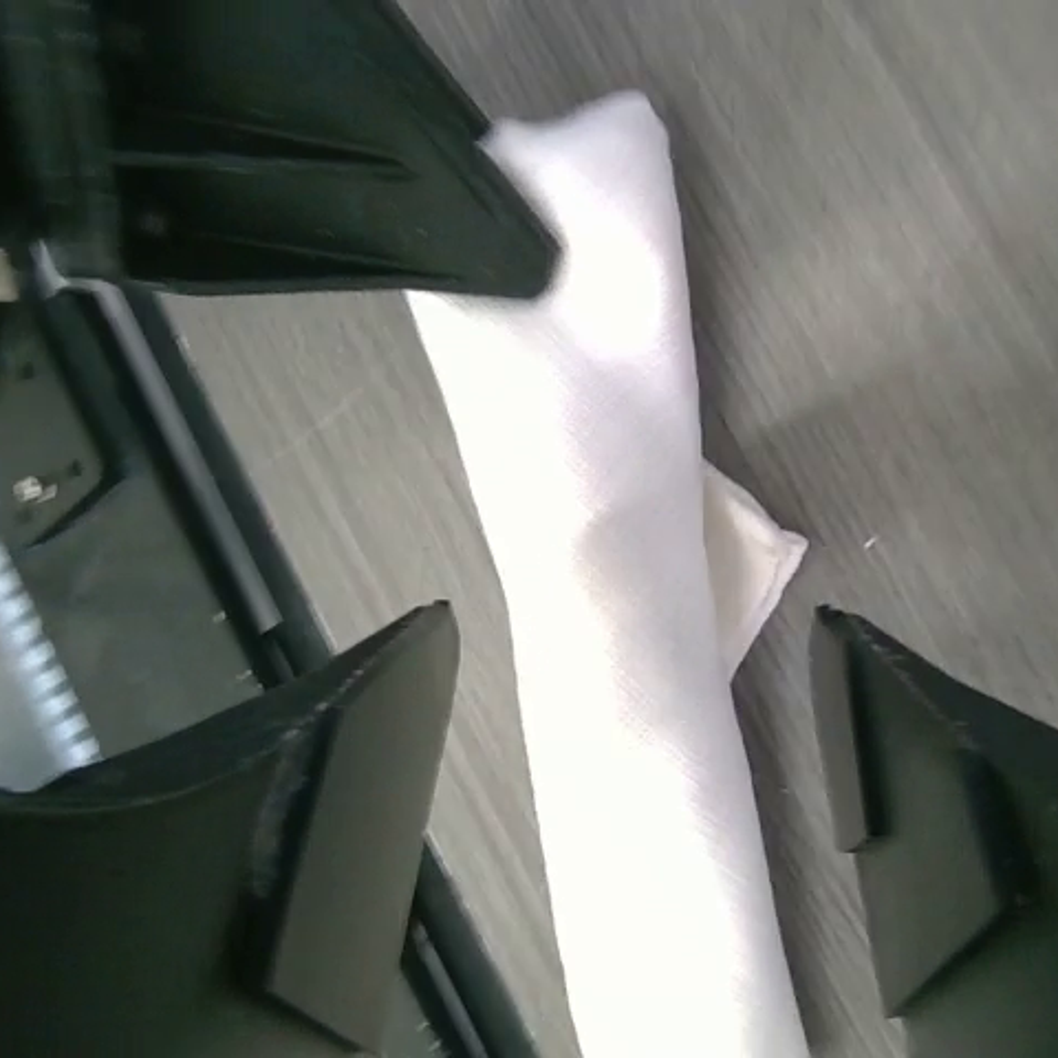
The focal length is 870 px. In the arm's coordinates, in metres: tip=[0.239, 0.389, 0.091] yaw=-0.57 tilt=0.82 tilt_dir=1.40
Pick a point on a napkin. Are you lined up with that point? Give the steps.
Napkin: at (624, 728)
Going straight down, the gripper lands at: (748, 565)
Offset right in the image: about -0.020 m
Offset up in the image: about -0.035 m
Image right, in the arm's axes = (cos(yaw), sin(yaw)) = (cos(-0.57), sin(-0.57)) = (0.842, -0.540)
Image up, in the arm's axes = (-sin(yaw), cos(yaw)) = (0.540, 0.842)
Move = offset right * image right + offset up * image up = -0.020 * (0.842, -0.540) + (-0.035) * (0.540, 0.842) = (-0.036, -0.019) m
Goal = tip + move = (0.239, 0.389) + (-0.036, -0.019) = (0.203, 0.370) m
Length of the move = sqrt((-0.036)^2 + (-0.019)^2) = 0.041 m
Lined up (within 0.02 m)? 0.041 >= 0.02, so no
